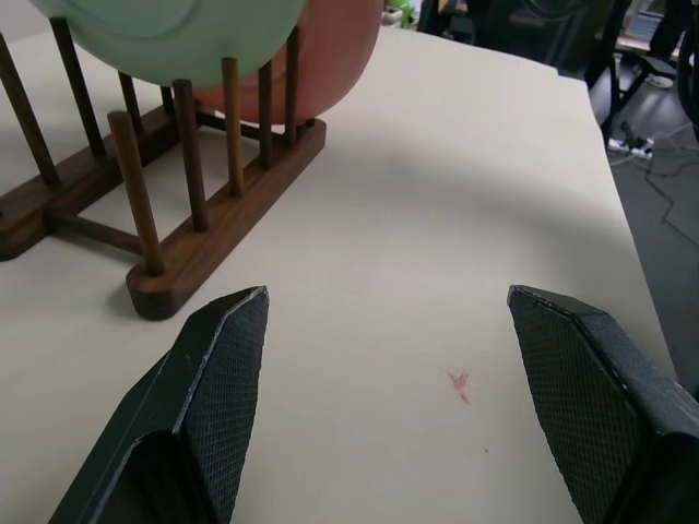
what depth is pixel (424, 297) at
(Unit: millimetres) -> 235 millimetres
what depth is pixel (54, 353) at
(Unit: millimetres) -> 181 millimetres
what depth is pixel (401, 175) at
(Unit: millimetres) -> 329 millimetres
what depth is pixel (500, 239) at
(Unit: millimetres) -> 284 millimetres
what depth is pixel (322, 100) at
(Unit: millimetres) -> 304 millimetres
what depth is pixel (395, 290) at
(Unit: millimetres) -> 236 millimetres
